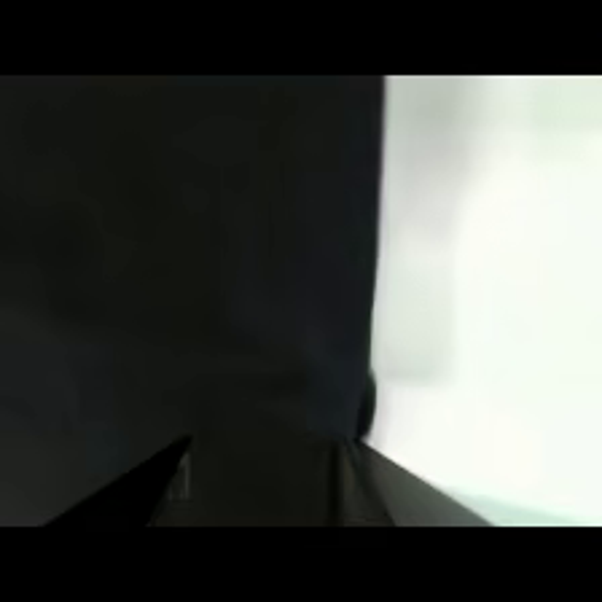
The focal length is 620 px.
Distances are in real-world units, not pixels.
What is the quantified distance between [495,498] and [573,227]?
100mm

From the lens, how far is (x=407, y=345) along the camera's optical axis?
192 millimetres

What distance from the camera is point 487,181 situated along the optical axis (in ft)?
0.506

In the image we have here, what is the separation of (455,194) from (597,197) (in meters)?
0.032

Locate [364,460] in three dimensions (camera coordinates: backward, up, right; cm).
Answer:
(-17.2, -3.5, 2.9)

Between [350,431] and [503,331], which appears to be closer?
[503,331]

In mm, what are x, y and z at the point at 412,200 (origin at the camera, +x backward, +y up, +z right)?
(-165, 36, 41)

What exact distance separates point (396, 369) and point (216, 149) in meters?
0.089

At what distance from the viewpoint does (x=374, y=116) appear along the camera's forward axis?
15.8cm

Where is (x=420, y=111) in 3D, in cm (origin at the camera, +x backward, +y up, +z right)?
(-15.3, 5.6, 3.9)

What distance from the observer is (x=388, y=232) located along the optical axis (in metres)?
0.174

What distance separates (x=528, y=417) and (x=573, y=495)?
3.2 cm

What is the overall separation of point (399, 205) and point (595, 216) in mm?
47

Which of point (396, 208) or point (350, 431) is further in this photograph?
point (350, 431)

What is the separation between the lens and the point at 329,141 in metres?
0.167

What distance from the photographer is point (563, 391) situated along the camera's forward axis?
177 mm

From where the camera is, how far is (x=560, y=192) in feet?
0.486

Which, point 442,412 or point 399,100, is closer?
point 399,100

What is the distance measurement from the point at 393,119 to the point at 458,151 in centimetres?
1.8

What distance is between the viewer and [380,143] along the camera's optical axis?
162 millimetres

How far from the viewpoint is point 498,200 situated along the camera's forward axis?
0.156 m
